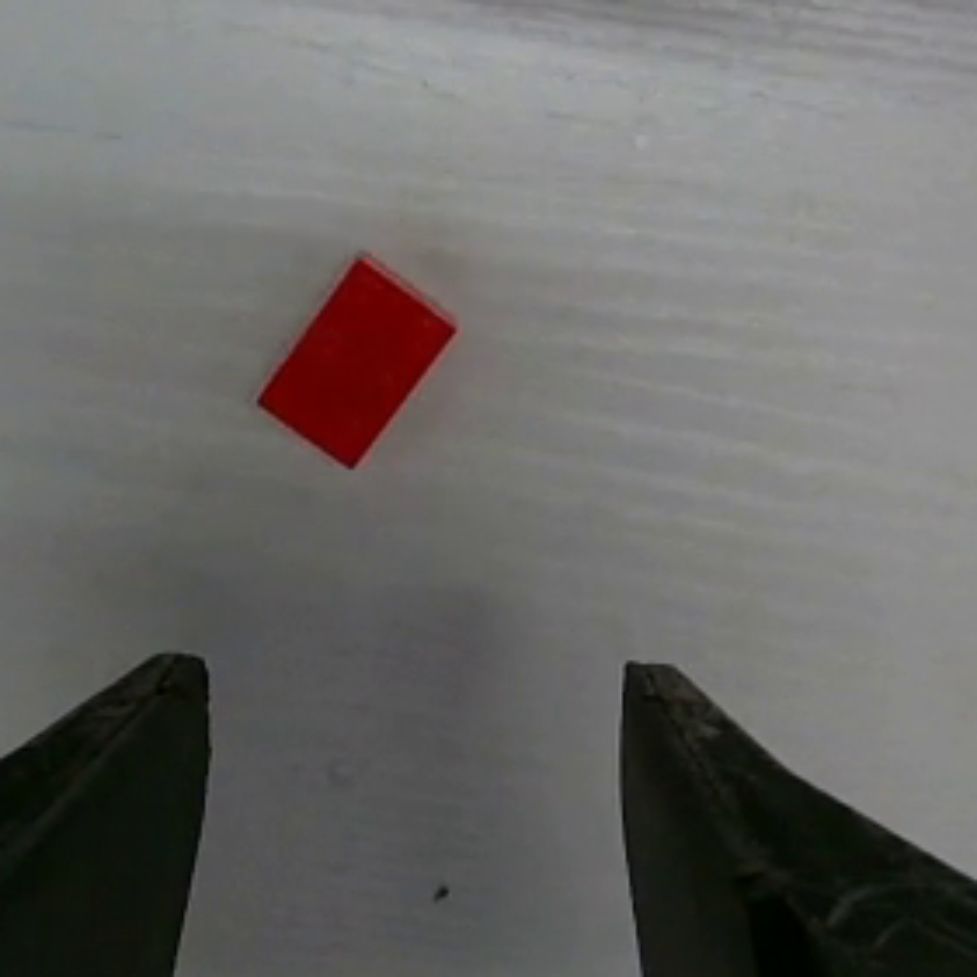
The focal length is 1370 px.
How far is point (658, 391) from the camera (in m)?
0.19
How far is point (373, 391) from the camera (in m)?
0.19
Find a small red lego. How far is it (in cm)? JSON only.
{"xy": [363, 352], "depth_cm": 18.5}
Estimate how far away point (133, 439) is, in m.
0.19
